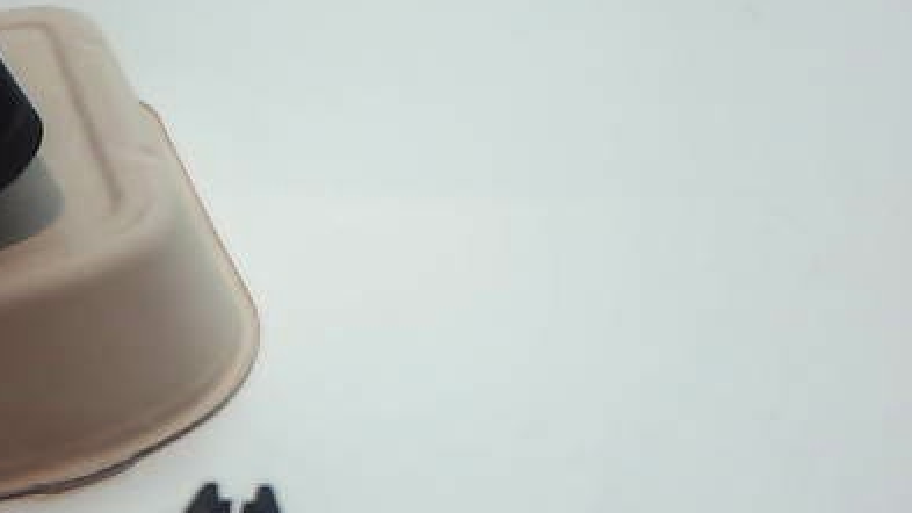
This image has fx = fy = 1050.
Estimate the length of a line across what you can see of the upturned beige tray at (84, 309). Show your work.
Real span ≈ 12.0 cm
Edges: (1, 497), (146, 105)
Span in pixels = √((146 − 1)² + (497 − 105)²) = 418 px
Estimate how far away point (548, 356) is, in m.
0.297
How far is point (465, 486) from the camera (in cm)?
26.2
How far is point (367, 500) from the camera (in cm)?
26.0
